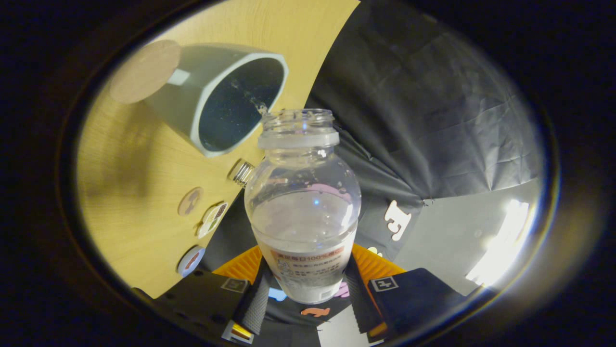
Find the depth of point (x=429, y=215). It's roughly 1.190 m from the lens.
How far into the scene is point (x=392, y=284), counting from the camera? It's about 0.060 m away.
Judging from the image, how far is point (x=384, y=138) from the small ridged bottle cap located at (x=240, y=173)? I get 0.836 m.
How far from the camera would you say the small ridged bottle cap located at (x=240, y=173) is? Looks like 0.430 m.
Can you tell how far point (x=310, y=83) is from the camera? 0.578 m from the camera.
